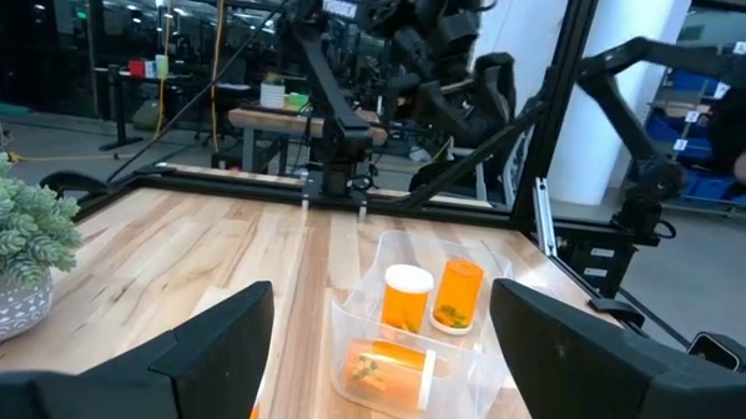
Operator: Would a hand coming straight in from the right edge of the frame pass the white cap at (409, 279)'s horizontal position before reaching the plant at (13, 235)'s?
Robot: yes
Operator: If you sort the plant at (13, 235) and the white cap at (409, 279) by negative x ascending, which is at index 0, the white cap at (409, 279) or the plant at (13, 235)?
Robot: the white cap
